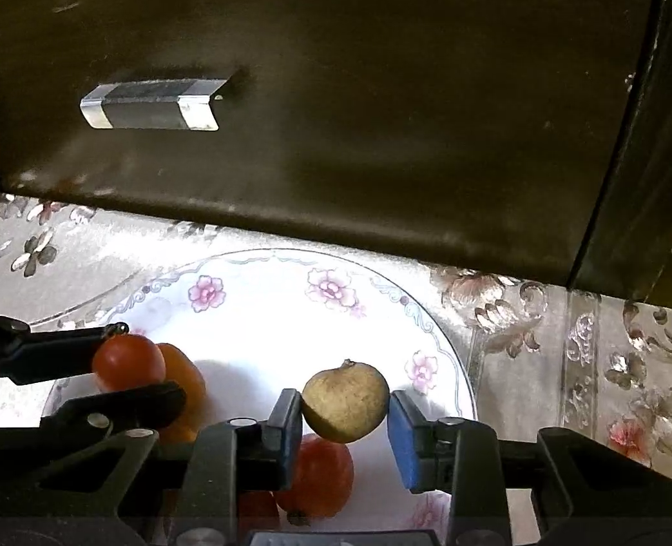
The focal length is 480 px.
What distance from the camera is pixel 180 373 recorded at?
0.608ft

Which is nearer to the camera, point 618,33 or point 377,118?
point 618,33

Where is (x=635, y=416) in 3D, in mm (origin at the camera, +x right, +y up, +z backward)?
(137, -65, -181)

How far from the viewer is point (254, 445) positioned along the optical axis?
0.326 feet

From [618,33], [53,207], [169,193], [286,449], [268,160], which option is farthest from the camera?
[53,207]

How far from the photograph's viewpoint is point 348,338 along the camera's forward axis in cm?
21.3

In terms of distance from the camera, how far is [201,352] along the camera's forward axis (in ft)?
0.73

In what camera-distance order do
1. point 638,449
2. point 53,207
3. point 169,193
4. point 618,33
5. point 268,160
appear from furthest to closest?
point 53,207 > point 169,193 > point 268,160 > point 638,449 > point 618,33

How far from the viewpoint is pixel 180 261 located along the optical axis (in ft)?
0.88

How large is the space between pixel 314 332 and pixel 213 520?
15.9 centimetres

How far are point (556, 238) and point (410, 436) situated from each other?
0.505 ft

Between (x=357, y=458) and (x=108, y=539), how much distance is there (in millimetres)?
140

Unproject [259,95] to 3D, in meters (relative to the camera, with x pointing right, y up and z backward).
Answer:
(-0.036, 0.084, -0.213)

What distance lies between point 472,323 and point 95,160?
25.3 centimetres

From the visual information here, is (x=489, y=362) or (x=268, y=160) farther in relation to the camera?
(x=268, y=160)

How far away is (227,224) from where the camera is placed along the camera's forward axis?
290 mm

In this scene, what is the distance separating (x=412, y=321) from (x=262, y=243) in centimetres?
10.9

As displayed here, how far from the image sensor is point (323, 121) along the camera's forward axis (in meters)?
0.21

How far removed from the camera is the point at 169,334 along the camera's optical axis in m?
0.22

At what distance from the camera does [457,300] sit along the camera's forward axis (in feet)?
0.76

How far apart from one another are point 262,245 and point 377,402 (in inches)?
6.06

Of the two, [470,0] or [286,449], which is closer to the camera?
[286,449]

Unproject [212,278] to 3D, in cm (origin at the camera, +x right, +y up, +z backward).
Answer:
(-6.0, -0.2, -22.9)
